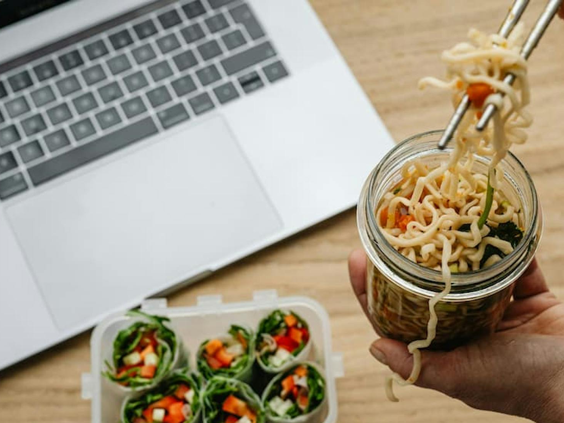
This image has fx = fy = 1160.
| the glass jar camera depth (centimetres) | 58.4 |
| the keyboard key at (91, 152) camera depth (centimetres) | 76.2 |
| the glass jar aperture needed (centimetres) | 8.5 |
